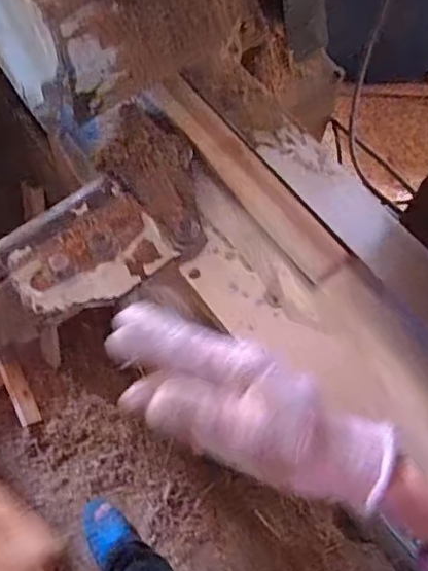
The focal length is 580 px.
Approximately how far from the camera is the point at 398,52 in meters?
1.984

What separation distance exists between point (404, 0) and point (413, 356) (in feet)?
5.635

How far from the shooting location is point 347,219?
0.594 m

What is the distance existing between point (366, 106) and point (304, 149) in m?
1.383

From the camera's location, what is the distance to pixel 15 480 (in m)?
1.304

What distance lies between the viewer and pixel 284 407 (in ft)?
1.075

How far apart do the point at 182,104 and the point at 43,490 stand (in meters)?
0.993

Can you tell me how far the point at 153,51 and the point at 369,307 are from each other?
1.061ft

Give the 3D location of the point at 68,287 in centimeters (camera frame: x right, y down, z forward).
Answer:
(-13.8, 0.2, 54.7)

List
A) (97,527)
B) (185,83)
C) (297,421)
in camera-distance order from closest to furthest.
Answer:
(297,421)
(185,83)
(97,527)

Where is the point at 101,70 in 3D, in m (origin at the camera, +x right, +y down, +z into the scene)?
(-0.101, -0.193, 0.515)

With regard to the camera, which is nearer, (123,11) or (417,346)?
(123,11)

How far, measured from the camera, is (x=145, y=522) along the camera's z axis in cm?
126.7

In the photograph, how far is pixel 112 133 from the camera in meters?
0.619

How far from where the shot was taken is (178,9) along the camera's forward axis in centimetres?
51.9

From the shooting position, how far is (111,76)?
531mm

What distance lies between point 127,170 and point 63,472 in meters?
0.926

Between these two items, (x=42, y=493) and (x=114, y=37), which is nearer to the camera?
(x=114, y=37)

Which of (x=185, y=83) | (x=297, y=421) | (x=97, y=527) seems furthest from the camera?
(x=97, y=527)

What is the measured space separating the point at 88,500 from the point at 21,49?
101.7cm

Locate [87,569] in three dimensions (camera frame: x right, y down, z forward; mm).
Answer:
(-265, 596, 1227)

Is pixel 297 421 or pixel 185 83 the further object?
pixel 185 83

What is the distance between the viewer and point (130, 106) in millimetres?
630
